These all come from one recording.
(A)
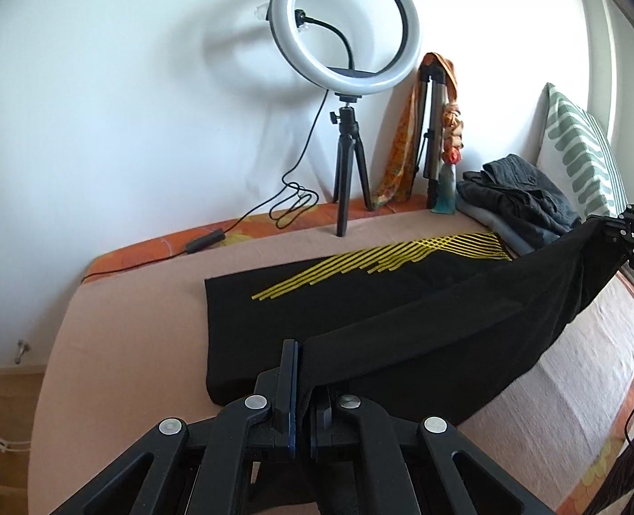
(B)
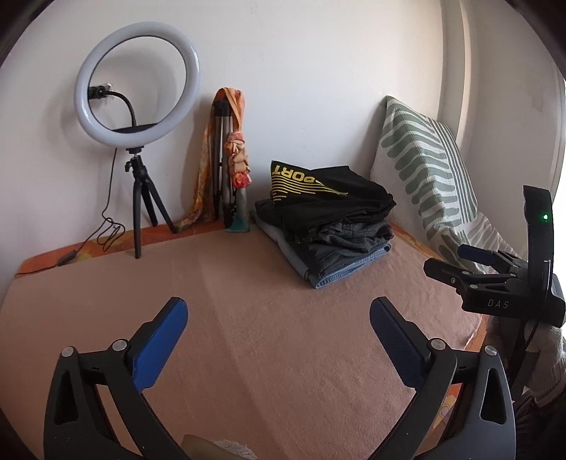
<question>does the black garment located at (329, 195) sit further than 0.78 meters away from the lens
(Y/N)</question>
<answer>N</answer>
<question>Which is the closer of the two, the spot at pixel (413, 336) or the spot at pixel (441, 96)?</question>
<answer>spot at pixel (413, 336)</answer>
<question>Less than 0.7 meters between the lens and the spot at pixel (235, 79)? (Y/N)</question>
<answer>Y</answer>
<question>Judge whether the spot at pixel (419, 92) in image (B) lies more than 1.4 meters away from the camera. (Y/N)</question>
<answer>N</answer>
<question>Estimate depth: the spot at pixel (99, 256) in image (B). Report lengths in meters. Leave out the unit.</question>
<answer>0.368</answer>
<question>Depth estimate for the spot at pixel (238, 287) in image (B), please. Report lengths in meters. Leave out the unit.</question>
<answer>0.357</answer>
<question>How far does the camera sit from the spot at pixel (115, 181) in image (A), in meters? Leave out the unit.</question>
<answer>0.365</answer>
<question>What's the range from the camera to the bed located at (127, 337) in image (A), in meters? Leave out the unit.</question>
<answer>0.274</answer>
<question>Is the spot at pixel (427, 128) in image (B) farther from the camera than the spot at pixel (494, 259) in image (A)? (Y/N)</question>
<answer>Y</answer>
